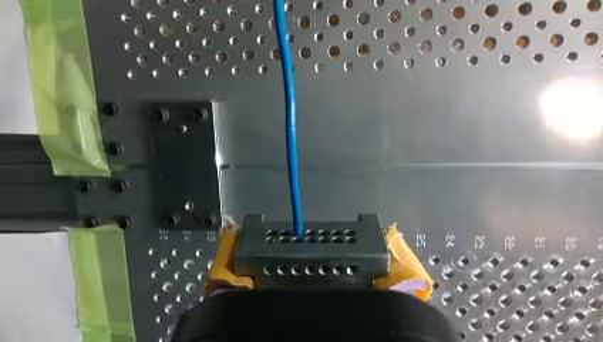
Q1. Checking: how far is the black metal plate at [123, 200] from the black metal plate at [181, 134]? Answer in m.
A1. The black metal plate at [181, 134] lies at a distance from the black metal plate at [123, 200] of about 0.076 meters.

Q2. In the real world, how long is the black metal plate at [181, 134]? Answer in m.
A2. The longest side of the black metal plate at [181, 134] is approximately 0.096 meters.

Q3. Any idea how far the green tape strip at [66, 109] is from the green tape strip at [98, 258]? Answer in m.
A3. The Euclidean distance from the green tape strip at [66, 109] to the green tape strip at [98, 258] measures 0.122 meters.

